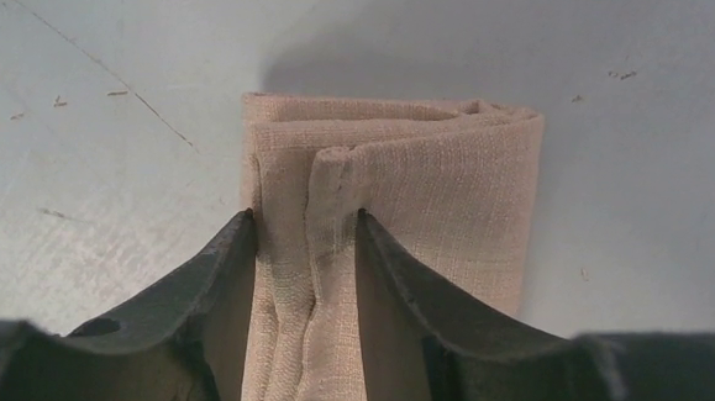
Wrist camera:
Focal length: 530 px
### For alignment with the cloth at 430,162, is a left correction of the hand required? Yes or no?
no

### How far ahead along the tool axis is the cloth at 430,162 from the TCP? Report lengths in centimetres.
Approximately 0.8 centimetres.

